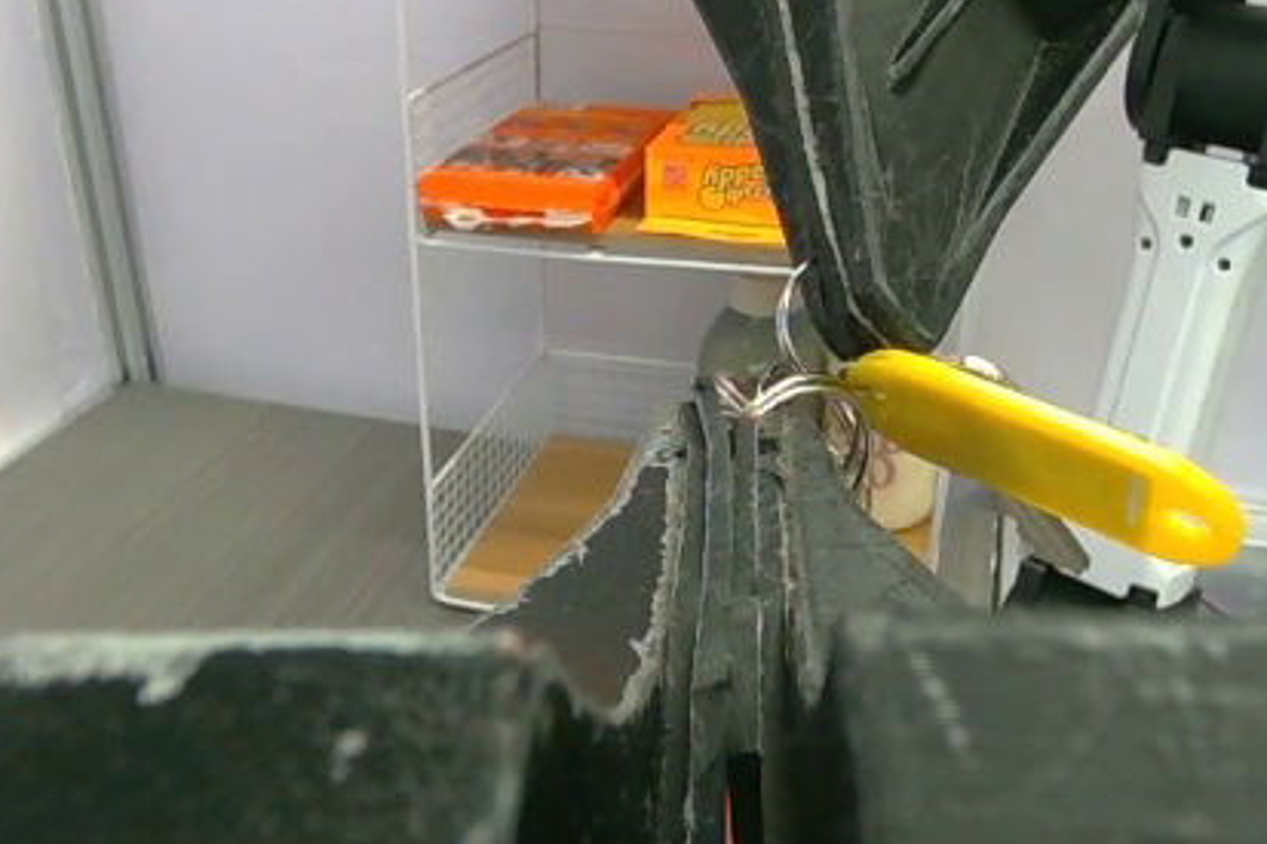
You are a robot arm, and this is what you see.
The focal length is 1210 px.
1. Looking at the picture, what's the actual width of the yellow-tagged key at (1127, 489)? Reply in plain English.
A grasp on the yellow-tagged key at (1127, 489) requires a jaw opening of about 0.011 metres.
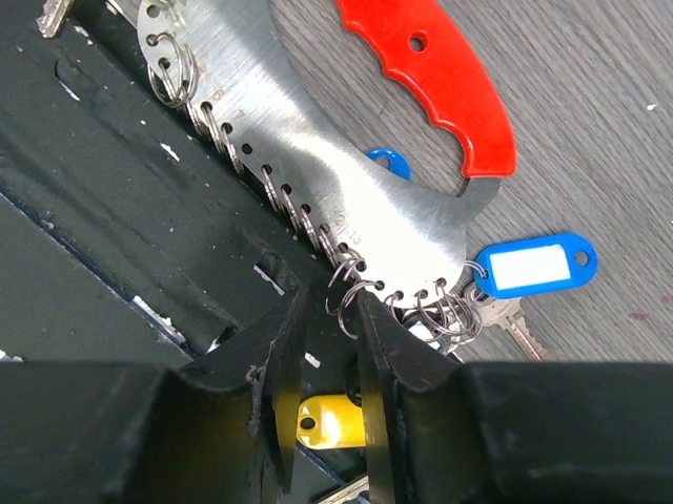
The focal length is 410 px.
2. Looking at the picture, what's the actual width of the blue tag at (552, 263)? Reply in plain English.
A grasp on the blue tag at (552, 263) requires a jaw opening of about 0.022 metres.
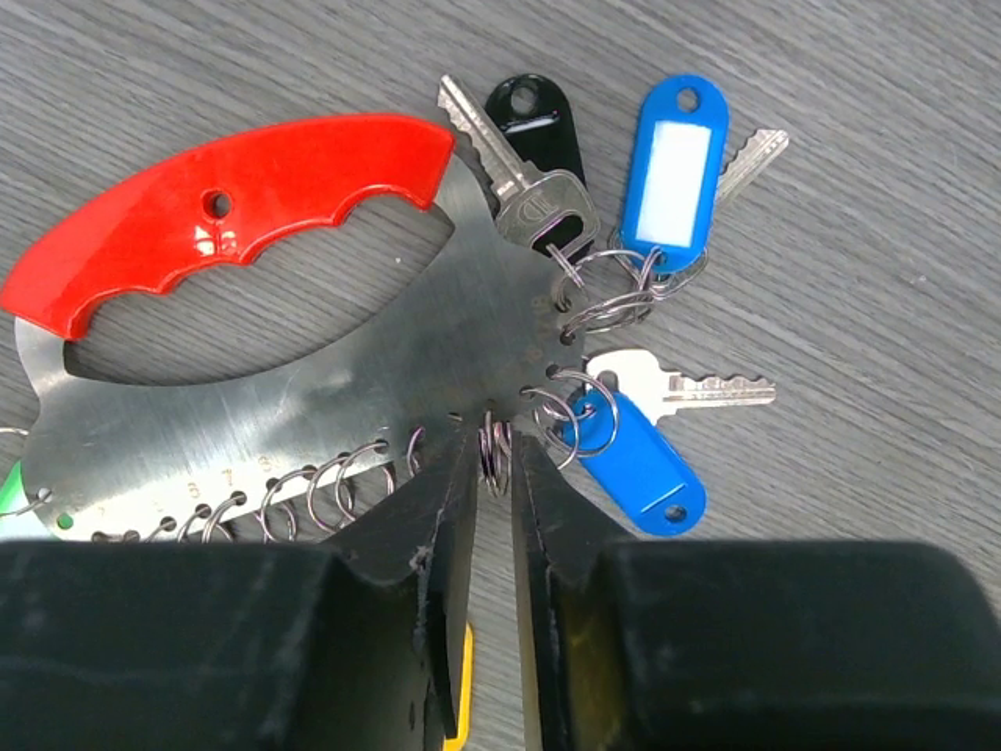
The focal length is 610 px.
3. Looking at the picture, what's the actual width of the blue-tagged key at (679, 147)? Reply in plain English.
A grasp on the blue-tagged key at (679, 147) requires a jaw opening of about 0.022 metres.
